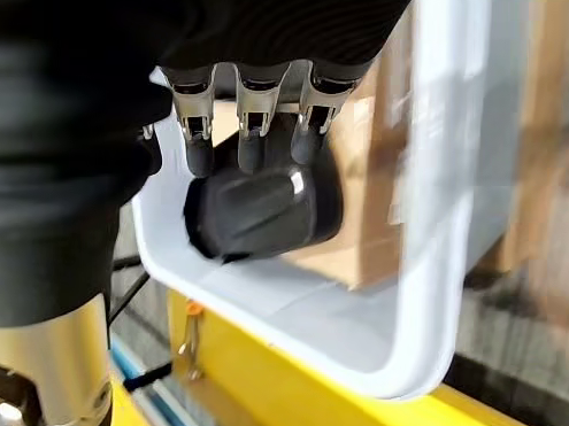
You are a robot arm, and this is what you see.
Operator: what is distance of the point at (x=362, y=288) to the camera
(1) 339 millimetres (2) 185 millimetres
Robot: (1)
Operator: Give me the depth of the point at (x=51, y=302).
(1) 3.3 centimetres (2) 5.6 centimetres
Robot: (2)
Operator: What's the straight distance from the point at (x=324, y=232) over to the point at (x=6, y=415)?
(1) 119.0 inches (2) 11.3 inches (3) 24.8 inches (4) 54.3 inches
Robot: (2)
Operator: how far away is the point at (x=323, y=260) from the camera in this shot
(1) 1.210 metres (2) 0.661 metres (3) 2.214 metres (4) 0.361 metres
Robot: (4)
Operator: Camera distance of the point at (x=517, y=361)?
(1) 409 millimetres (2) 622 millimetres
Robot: (2)
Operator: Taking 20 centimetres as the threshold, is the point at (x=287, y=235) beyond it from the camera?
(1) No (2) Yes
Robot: (2)
